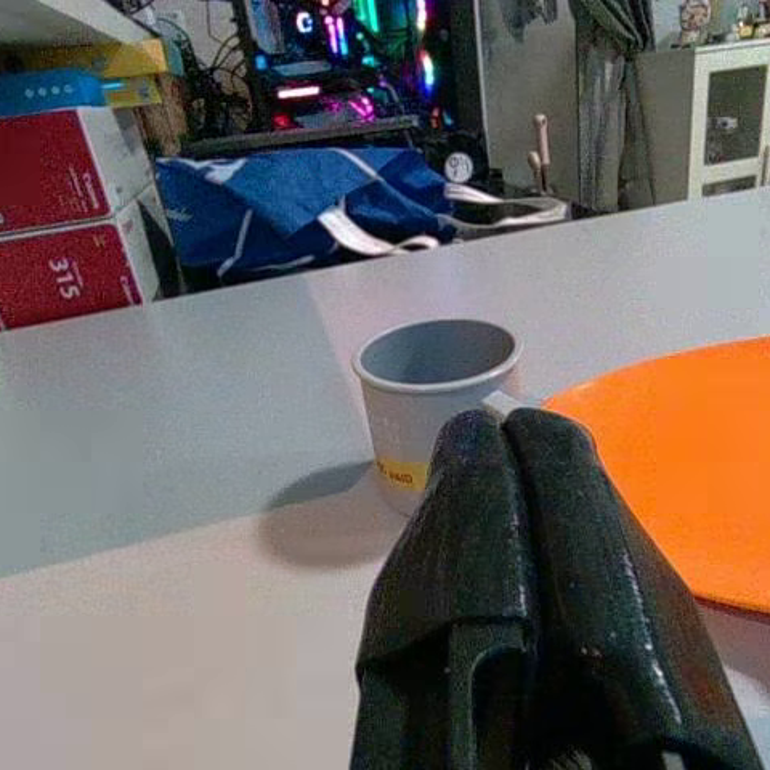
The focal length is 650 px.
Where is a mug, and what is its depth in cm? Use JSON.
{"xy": [427, 408], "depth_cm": 28.2}
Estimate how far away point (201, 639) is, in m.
0.264
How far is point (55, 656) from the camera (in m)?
0.263
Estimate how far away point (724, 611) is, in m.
0.243
